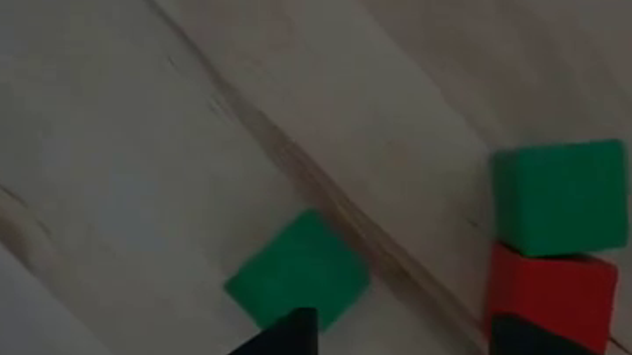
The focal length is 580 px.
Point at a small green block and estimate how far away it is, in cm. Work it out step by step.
Position in the image: (301, 271)
Edges: (257, 322), (344, 240)
Size in the image = √((344 − 257)² + (322 − 240)²) = 120 px
Real size ≈ 3.7 cm
Distance = focal length × real size ÷ size in the image = 580 × 3.7 ÷ 120 = 17.9 cm
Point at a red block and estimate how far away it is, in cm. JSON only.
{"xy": [548, 299], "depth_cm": 15.9}
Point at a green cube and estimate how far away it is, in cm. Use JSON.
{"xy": [560, 197], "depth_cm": 15.6}
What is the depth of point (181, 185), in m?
0.187
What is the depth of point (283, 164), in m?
0.186
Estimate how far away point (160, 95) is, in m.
0.184
